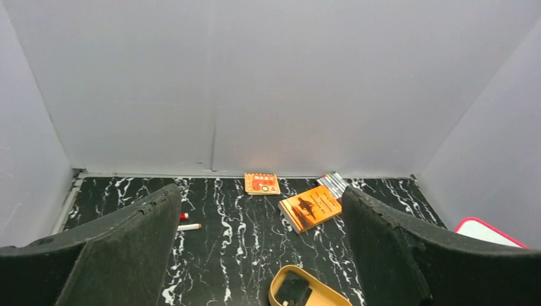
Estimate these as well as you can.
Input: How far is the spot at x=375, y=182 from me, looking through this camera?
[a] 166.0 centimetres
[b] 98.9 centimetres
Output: b
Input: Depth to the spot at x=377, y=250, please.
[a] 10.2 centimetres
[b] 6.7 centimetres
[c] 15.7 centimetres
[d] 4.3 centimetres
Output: a
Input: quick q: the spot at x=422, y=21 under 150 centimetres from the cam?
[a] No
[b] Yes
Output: b
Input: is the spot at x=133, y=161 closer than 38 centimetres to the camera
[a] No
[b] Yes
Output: a
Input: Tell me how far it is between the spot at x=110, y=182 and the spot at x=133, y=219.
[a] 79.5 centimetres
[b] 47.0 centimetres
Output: a
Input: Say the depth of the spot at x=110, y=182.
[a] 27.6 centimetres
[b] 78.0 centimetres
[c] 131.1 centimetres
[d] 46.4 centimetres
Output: b
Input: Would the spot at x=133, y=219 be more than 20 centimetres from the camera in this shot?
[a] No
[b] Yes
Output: a
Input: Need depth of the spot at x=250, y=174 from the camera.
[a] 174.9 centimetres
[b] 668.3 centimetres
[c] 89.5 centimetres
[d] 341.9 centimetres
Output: c
